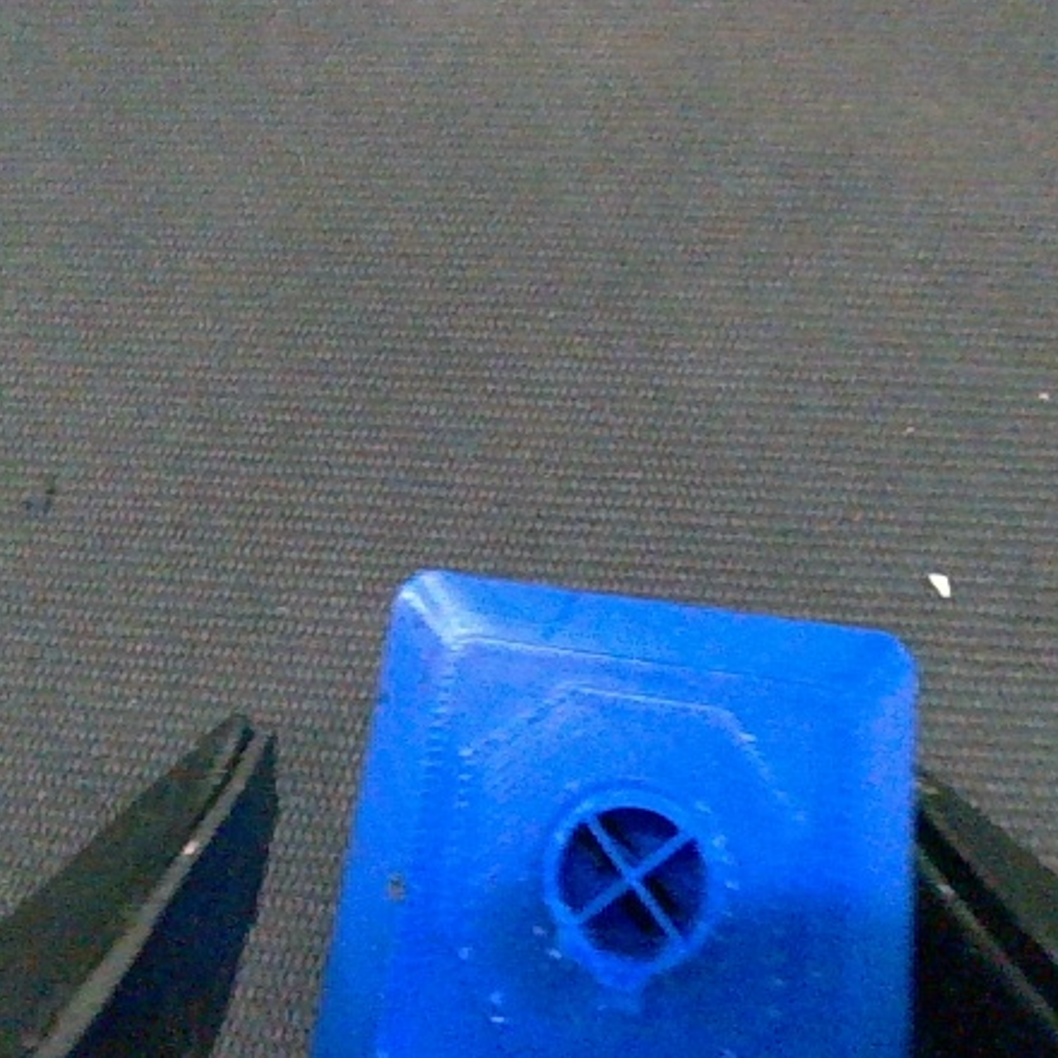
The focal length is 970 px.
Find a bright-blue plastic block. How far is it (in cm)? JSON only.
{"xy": [632, 831], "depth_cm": 7.2}
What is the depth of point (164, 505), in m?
0.160
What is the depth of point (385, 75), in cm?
18.8
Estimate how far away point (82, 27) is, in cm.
19.3
